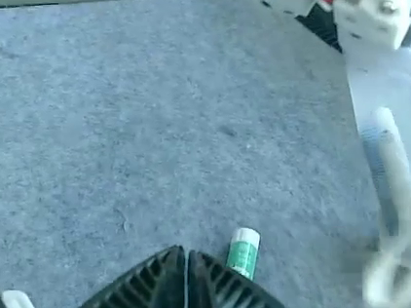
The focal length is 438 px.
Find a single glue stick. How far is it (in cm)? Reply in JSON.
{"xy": [242, 251], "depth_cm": 29.0}
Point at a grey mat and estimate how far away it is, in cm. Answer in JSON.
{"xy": [90, 135], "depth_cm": 37.4}
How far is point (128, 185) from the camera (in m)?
0.342
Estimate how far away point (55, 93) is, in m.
0.406
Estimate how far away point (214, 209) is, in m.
0.335
